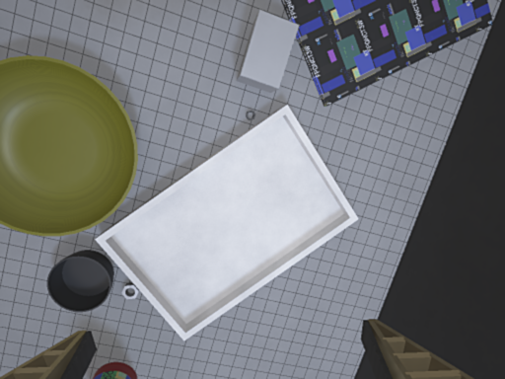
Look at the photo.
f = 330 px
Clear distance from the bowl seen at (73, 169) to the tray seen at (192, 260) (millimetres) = 17
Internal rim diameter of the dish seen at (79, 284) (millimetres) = 59
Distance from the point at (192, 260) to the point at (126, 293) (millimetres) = 82
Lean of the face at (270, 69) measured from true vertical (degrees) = 90
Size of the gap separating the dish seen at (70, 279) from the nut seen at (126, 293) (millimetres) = 13
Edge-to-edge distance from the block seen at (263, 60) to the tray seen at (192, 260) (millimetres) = 18
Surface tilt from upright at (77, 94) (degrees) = 55
